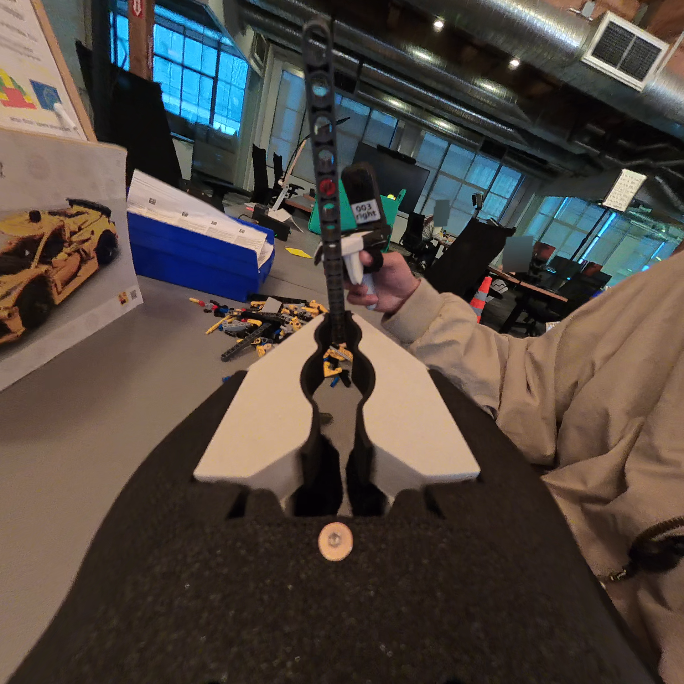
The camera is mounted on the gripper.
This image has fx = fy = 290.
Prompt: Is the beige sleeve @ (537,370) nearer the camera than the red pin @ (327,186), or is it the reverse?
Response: red pin

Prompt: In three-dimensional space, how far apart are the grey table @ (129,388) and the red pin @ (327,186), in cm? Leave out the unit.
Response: 29.4

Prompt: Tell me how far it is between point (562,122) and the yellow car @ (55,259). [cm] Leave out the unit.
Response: 613.7

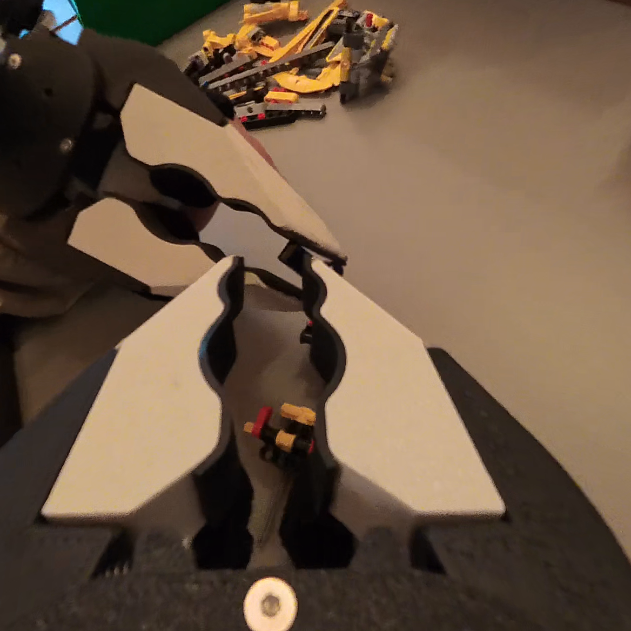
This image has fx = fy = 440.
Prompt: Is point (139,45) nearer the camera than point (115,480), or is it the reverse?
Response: point (115,480)

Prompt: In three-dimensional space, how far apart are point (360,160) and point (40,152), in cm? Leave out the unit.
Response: 21.2

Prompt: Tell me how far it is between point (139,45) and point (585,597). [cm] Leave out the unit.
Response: 19.5

